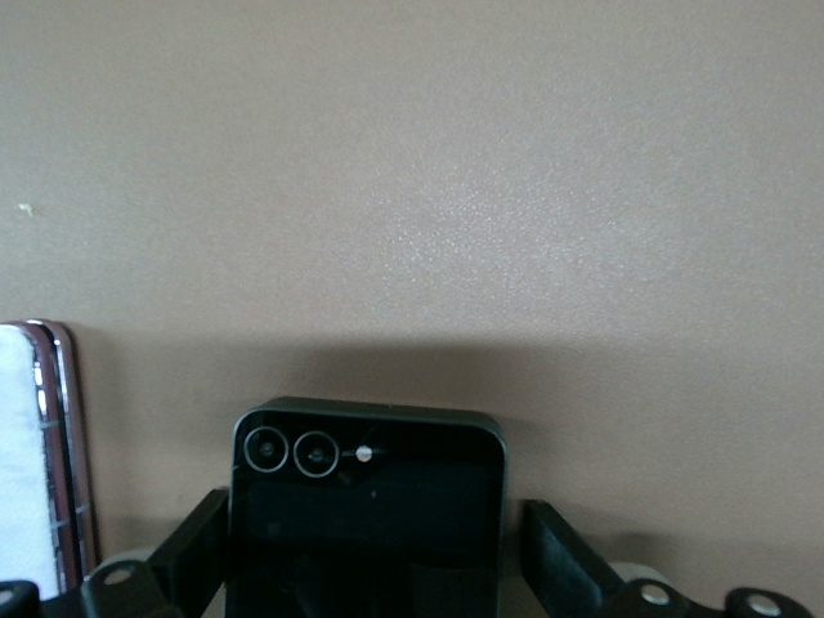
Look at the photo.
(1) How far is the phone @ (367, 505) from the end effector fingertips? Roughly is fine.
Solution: approx. 4 centimeters
